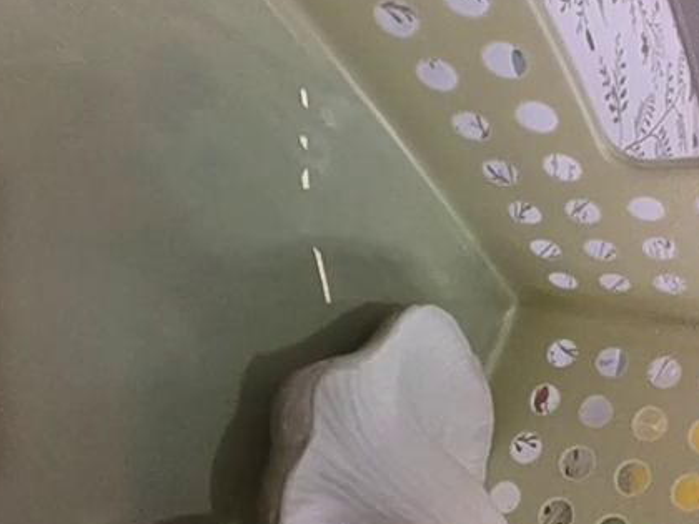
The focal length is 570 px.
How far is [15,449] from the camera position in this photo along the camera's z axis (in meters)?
0.08

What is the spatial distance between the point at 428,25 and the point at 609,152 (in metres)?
0.04

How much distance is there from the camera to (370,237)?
12.7 cm

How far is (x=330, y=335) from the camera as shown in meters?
0.12

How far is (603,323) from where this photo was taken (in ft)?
0.51

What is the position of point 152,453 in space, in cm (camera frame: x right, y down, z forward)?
(-3.5, 3.4, 9.2)

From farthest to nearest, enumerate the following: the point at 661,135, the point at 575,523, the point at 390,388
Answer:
the point at 661,135
the point at 575,523
the point at 390,388

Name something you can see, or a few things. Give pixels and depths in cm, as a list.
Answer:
- green perforated basket (616, 385): 14.4 cm

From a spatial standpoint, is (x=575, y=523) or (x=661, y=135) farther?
(x=661, y=135)

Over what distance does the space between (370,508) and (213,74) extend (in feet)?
0.27

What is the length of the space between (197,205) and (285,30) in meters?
0.04

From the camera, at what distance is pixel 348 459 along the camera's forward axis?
9.4 centimetres

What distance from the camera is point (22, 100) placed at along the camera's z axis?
74mm

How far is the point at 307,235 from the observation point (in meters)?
0.11

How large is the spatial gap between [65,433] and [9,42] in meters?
0.06

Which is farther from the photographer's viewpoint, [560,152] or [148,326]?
[560,152]

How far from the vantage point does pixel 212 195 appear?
9.9cm

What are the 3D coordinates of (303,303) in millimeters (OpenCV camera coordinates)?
(-9, 8, 115)
